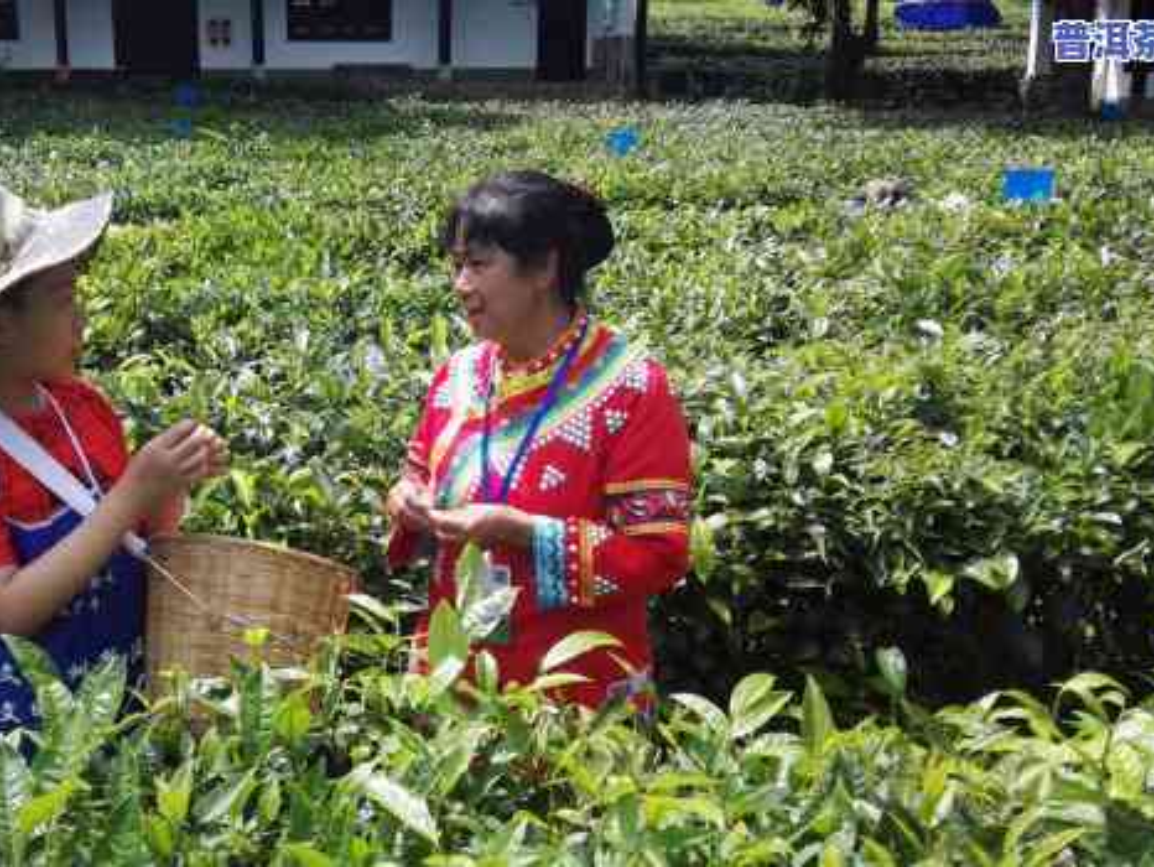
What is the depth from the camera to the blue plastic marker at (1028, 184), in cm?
703.1
